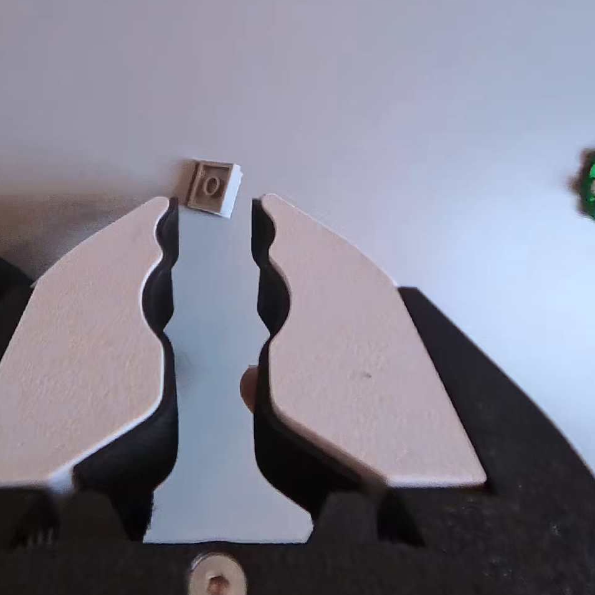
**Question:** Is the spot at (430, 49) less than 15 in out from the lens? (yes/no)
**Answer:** yes

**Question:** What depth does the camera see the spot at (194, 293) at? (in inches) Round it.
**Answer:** 7

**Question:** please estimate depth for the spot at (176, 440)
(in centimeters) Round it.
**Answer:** 8

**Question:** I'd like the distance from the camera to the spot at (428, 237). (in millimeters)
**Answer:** 187

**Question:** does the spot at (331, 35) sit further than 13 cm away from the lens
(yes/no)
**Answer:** yes

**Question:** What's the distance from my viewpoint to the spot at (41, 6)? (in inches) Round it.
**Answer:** 6

